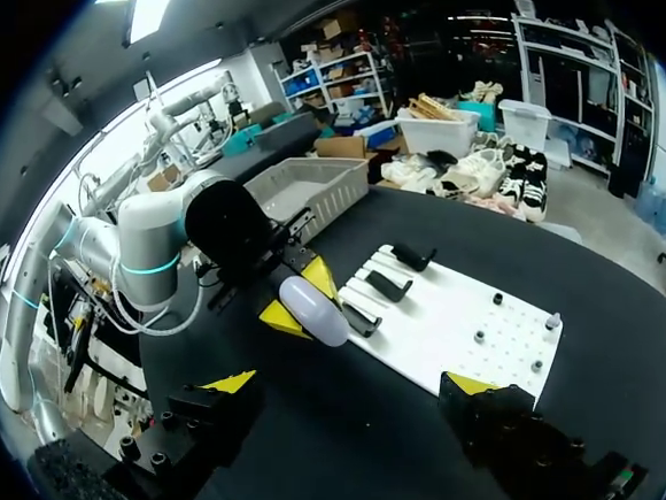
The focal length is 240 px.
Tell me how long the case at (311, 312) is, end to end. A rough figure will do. About 6 cm
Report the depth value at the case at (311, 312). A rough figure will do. About 14 cm
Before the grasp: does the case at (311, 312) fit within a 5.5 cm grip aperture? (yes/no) Yes
